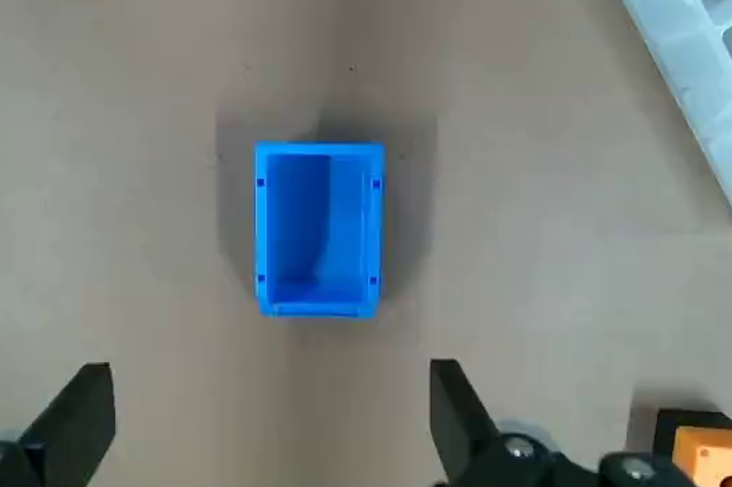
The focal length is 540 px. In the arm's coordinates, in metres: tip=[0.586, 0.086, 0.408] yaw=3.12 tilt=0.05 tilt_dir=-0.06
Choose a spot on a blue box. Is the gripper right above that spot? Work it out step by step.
Blue box: pixel (318, 190)
Going straight down, the gripper lands at: (320, 184)
Gap right in the image ≈ -0.001 m
Gap up in the image ≈ -0.006 m
Image right, in the arm's axes = (cos(yaw), sin(yaw)) = (cos(3.12), sin(3.12)) = (-1.000, 0.022)
Image up, in the arm's axes = (-sin(yaw), cos(yaw)) = (-0.022, -1.000)
Move = gap right × image right + gap up × image up = -0.001 × (-1.000, 0.022) + (-0.006) × (-0.022, -1.000) = (0.001, 0.006) m
Goal = tip + move = (0.586, 0.086) + (0.001, 0.006) = (0.587, 0.092) m
Distance to move = √(0.001² + 0.006²) = 0.006 m
Lined up (within 0.02 m)? 0.006 < 0.02, so yes
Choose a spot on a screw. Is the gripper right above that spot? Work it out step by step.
Screw: pixel (635, 468)
Going straight down, the gripper lands at: (320, 184)
Gap right in the image ≈ 0.068 m
Gap up in the image ≈ 0.012 m, after correcting for the viewing angle (in raw pixels, the point is below the landing spot)
Image right, in the arm's axes = (cos(yaw), sin(yaw)) = (cos(3.12), sin(3.12)) = (-1.000, 0.022)
Image up, in the arm's axes = (-sin(yaw), cos(yaw)) = (-0.022, -1.000)
Move = gap right × image right + gap up × image up = 0.068 × (-1.000, 0.022) + 0.012 × (-0.022, -1.000) = (-0.068, -0.011) m
Goal = tip + move = (0.586, 0.086) + (-0.068, -0.011) = (0.518, 0.075) m
Distance to move = √((-0.068)² + (-0.011)²) = 0.069 m
Lined up (within 0.02 m)? 0.069 ≥ 0.02, so no
